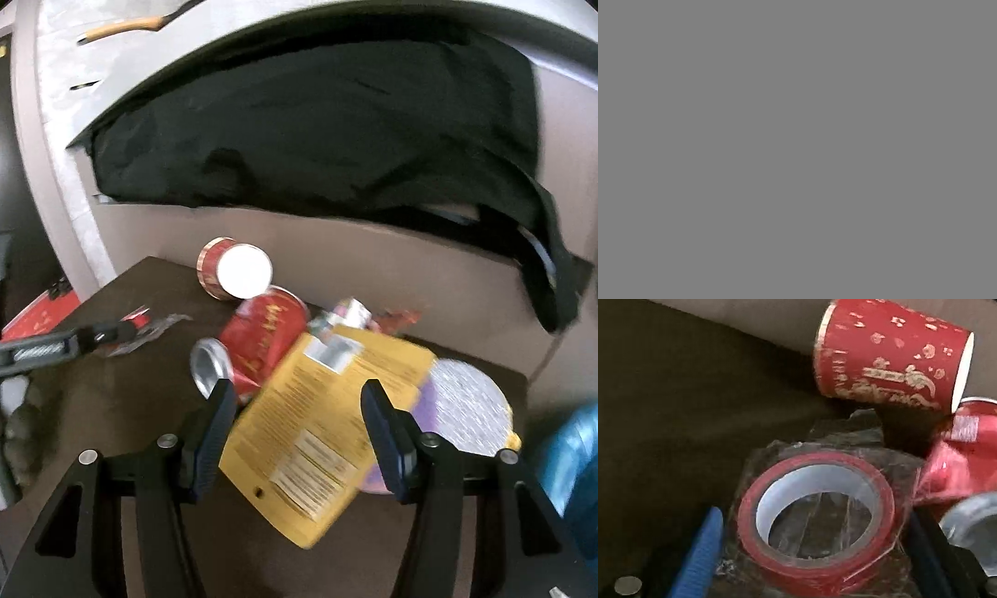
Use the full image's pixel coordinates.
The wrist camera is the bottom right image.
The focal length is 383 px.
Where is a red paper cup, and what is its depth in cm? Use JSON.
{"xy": [892, 370], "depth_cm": 20.8}
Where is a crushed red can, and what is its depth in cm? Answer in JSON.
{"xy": [987, 454], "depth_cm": 20.5}
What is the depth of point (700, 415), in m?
0.207
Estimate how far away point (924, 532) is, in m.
0.098
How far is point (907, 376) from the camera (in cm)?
20.6
